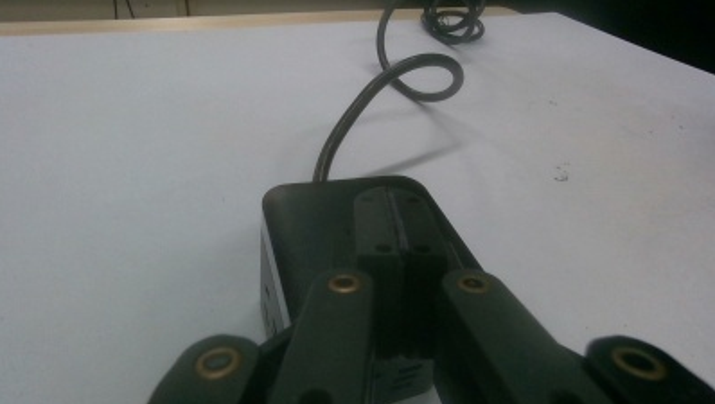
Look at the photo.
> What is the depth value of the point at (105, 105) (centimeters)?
25.2
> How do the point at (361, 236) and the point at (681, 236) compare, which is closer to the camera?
point at (361, 236)
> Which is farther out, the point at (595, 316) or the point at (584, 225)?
point at (584, 225)
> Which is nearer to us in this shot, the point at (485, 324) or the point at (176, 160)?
point at (485, 324)
